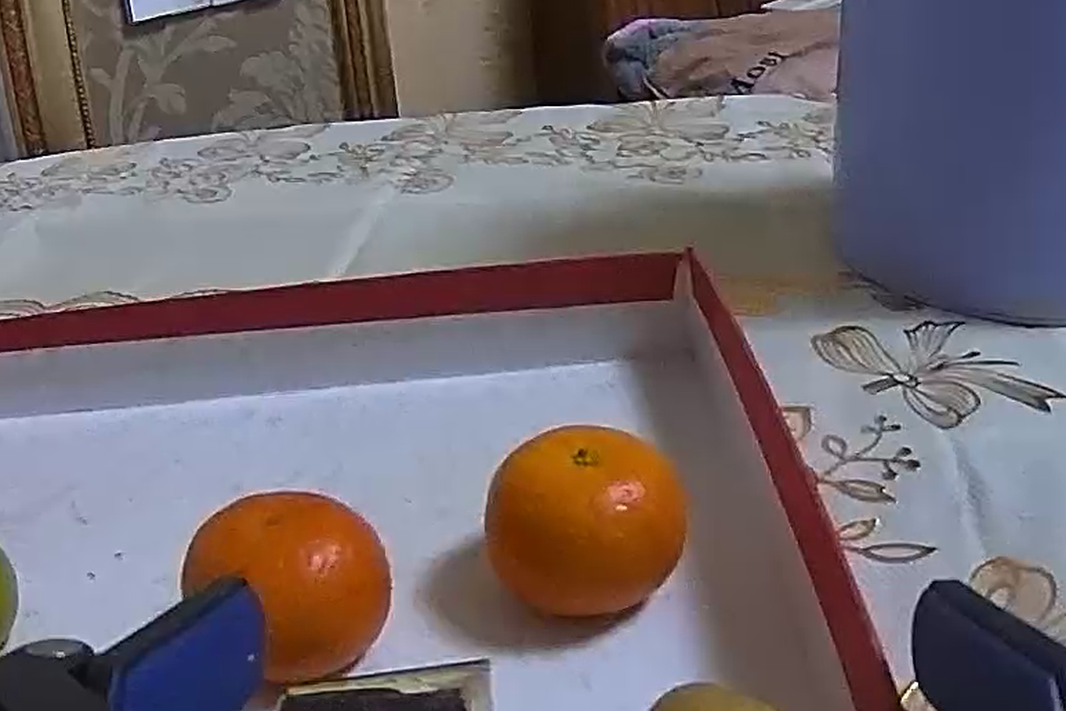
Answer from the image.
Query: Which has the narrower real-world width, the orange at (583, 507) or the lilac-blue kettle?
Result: the orange
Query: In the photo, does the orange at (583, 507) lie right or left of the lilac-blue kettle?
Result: left
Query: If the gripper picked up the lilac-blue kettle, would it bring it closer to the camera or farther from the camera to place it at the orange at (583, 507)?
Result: closer
